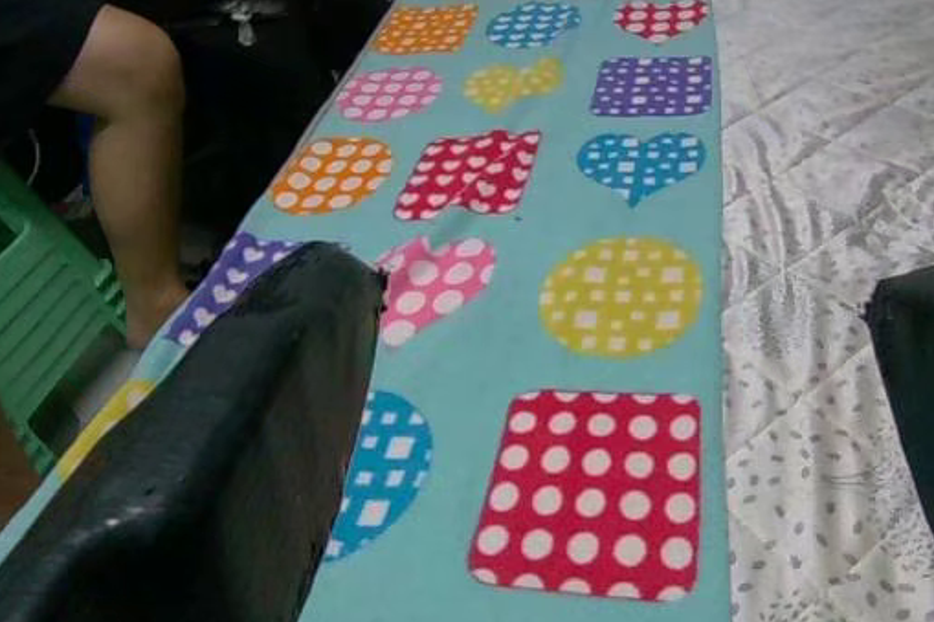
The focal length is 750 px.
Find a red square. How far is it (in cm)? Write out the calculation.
Position in the image: (593, 499)
Opposite edges: (489, 491), (700, 499)
Span in the image = sqrt((700 - 489)^2 + (499 - 491)^2) = 211 px
Physical span: about 13.1 cm
Distance = focal length * physical span / span in the image = 750 * 13.1 / 211 = 46.6 cm
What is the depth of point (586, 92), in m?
0.846
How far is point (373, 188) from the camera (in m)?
0.745
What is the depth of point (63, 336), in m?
1.031
